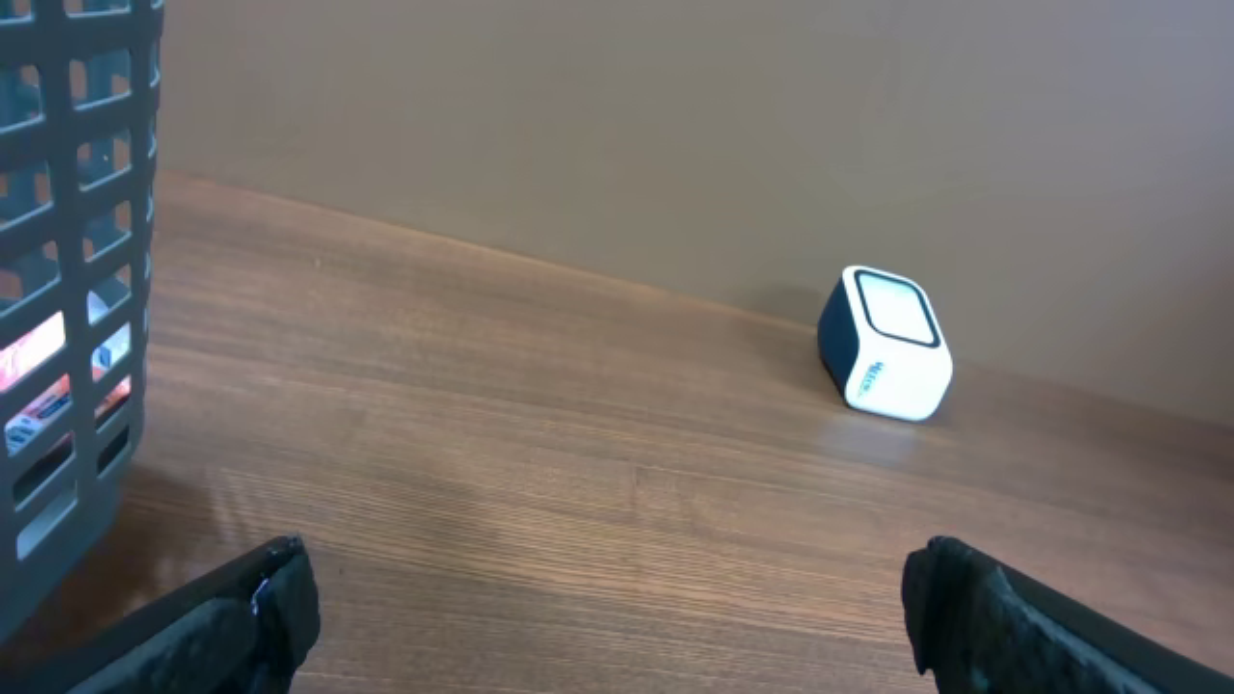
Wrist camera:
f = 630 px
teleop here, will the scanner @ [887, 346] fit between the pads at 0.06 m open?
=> no
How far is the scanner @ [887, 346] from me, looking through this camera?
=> 51.1 cm
